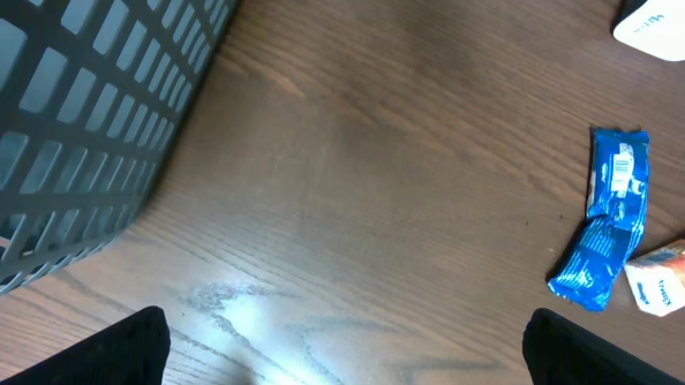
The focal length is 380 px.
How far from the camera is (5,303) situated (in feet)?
1.10

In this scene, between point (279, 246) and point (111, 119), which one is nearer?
point (111, 119)

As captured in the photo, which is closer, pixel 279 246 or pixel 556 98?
pixel 279 246

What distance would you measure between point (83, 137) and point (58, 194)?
0.109 ft

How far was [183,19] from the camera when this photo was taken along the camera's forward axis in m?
0.26

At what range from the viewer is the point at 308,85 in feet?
1.21

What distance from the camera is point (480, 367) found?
1.232 feet

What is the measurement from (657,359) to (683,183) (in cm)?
19.1

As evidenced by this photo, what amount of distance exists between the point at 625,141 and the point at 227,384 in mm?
466

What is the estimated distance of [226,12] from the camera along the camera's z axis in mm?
335

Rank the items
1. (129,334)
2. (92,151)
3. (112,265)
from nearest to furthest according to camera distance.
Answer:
(129,334) < (92,151) < (112,265)

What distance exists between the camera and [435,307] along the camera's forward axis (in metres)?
0.37

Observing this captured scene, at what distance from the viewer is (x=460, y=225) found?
0.38 metres

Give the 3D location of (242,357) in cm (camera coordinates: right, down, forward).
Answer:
(-9.5, 15.8, 35.5)

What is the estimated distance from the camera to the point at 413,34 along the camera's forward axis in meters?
0.38

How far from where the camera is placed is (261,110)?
14.27 inches

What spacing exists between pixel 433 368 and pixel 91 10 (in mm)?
386

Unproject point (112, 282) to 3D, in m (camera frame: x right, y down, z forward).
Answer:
(-0.215, 0.084, 0.346)

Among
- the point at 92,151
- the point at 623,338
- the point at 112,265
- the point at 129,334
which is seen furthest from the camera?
the point at 623,338

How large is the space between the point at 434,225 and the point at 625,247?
0.19m

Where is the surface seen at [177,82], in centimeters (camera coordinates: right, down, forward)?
(-12.9, -8.6, 29.1)

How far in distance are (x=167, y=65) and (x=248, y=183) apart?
0.13 m

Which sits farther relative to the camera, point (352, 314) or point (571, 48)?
point (571, 48)
